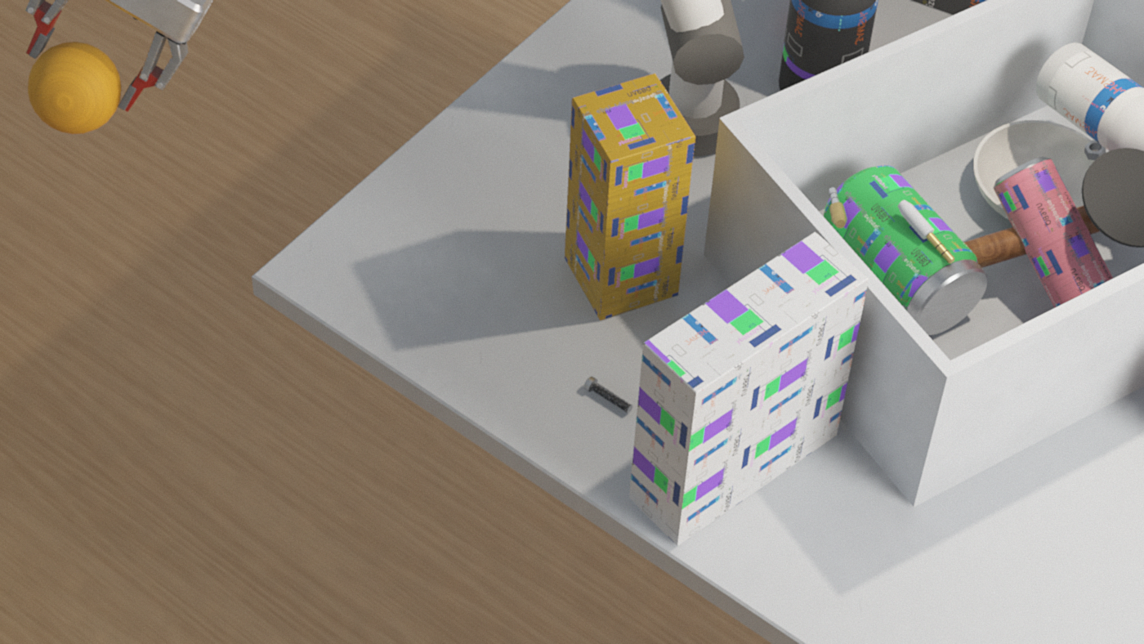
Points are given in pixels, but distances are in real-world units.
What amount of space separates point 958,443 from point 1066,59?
0.377 metres

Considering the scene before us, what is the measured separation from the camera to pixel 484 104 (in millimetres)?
2128

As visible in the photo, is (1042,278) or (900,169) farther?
(900,169)

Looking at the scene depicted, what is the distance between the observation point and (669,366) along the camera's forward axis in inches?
66.88

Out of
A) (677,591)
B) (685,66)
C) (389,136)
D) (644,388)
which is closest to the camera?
(644,388)

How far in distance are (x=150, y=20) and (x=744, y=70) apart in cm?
55.8

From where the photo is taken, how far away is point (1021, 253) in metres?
1.966

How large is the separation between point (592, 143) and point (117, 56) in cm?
167.6

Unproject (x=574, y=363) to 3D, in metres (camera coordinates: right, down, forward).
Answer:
(0.002, 0.034, 1.949)

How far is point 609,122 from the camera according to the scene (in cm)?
184.9

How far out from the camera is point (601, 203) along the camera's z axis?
1.875 m

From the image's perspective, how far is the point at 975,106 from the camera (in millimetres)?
2076

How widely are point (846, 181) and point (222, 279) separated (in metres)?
1.337

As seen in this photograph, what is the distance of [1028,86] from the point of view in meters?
2.102

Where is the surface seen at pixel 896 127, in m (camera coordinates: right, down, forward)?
(0.278, -0.167, 2.029)

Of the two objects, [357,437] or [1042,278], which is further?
[357,437]

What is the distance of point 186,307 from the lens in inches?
121.84
